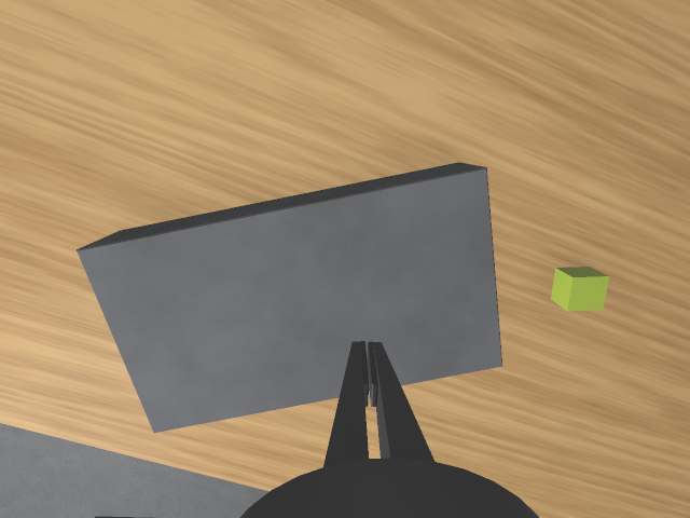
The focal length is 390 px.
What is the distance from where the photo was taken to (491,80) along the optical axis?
25.0 centimetres

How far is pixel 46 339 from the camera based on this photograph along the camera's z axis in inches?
11.48

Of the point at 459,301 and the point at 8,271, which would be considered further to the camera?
the point at 8,271

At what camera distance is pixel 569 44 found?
0.25 m

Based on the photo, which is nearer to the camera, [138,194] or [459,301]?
[459,301]

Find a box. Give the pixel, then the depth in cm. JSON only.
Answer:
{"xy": [302, 294], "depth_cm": 23.5}

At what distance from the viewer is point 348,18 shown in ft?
0.78

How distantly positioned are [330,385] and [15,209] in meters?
0.24

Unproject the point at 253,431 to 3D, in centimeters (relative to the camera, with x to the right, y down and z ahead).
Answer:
(-7.7, 14.4, 32.4)

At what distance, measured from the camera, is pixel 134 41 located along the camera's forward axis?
0.23m

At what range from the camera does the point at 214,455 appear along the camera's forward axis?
330mm

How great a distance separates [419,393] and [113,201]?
272 mm

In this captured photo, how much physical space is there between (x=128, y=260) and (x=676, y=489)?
50.8cm

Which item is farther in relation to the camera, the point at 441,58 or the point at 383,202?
the point at 441,58

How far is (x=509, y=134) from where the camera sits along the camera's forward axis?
261mm

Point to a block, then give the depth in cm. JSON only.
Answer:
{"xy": [579, 288], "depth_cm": 27.4}

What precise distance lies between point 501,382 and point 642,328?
119mm

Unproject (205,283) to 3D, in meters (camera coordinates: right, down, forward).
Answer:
(-0.083, 0.014, 0.230)

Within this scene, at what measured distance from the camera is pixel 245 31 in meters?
0.24
